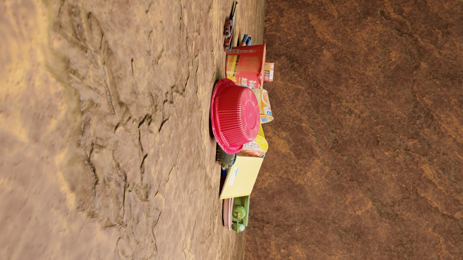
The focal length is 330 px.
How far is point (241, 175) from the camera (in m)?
1.091
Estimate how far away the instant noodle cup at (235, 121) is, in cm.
83.1
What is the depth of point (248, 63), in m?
0.938
